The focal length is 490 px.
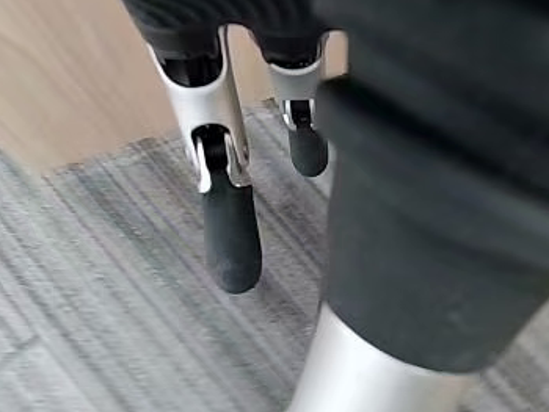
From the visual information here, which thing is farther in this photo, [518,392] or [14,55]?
[518,392]

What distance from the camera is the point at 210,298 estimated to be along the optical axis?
0.595 m

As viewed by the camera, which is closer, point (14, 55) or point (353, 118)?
point (353, 118)

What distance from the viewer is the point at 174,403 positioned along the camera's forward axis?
1.819 feet

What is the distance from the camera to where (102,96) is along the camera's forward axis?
1.808 ft

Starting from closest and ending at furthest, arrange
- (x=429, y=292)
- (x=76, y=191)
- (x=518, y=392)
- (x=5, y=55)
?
(x=429, y=292) < (x=5, y=55) < (x=518, y=392) < (x=76, y=191)

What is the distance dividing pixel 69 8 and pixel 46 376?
380 millimetres

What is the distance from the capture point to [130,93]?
1.841 ft

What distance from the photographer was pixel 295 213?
629 millimetres

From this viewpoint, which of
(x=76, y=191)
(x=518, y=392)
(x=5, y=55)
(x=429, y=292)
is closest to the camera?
(x=429, y=292)

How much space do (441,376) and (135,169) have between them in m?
0.623

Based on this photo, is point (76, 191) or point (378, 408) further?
point (76, 191)

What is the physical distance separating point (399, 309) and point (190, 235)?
1.874 feet

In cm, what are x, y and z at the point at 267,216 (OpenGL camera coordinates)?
(-0.8, -1.5, -63.0)

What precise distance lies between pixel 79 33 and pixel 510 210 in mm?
476

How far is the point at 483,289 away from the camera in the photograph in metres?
0.060

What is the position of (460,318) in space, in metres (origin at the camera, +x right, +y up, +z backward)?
(0.025, -0.015, -0.062)

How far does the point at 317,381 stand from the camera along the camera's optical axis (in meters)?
0.079

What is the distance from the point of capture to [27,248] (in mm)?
624

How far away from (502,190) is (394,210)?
1.3 centimetres

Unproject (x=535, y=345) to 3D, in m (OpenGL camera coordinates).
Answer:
(0.324, -0.170, -0.559)

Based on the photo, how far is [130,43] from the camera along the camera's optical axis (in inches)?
19.65

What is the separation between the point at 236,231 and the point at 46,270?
0.534 meters
